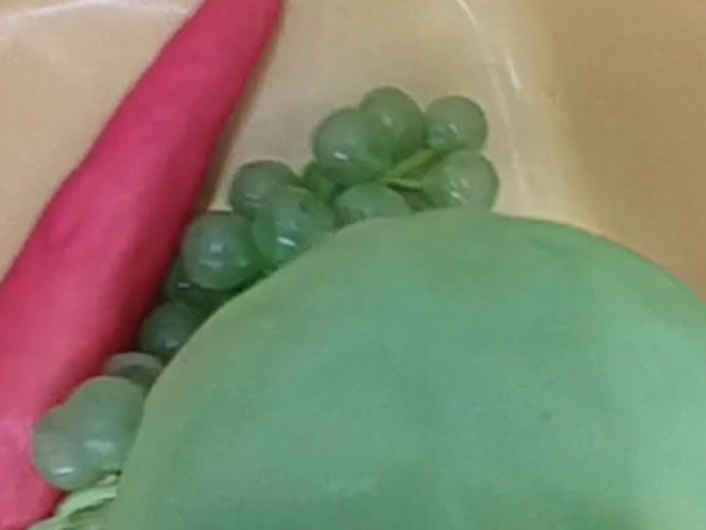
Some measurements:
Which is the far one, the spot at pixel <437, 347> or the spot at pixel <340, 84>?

the spot at pixel <340, 84>

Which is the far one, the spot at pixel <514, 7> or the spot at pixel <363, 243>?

the spot at pixel <514, 7>

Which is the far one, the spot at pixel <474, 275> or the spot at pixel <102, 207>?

the spot at pixel <102, 207>

